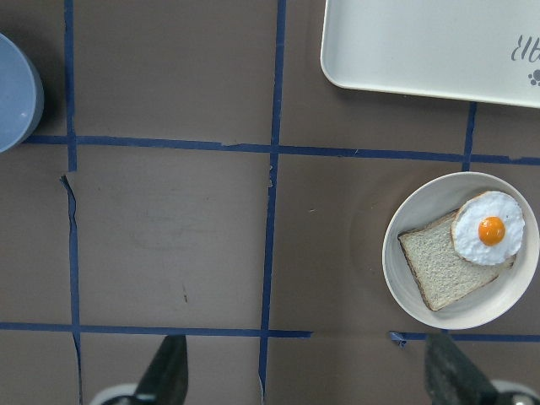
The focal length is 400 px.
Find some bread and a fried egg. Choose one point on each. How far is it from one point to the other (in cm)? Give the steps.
Bread: at (445, 278), depth ~ 48.9 cm
Fried egg: at (488, 224), depth ~ 45.6 cm
Difference in the image plane ~ 7.8 cm
Depth difference = 48.9 - 45.6 = 3.3 cm
Total distance = sqrt(difference in the image plane**2 + depth difference**2) = sqrt(7.8**2 + 3.3**2) = 8.5 cm
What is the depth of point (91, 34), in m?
0.432
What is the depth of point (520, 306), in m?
0.525
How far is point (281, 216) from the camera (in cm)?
48.8
